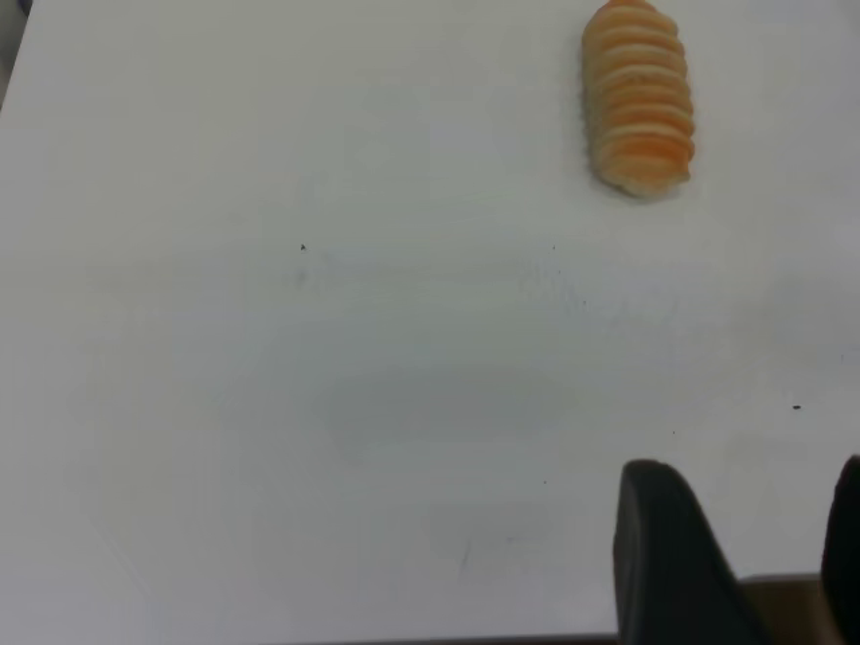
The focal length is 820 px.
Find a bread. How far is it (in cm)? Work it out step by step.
Pixel: (637, 97)
Edges: (582, 105), (690, 92)
Apparent size = √((690 − 582)² + (105 − 92)²) = 109 px
True size ≈ 6.7 cm
Depth = focal length × true size / apparent size = 820 × 6.7 / 109 = 50.4 cm
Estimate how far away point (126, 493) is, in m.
0.442
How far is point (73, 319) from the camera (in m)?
0.489
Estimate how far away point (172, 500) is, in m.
0.440
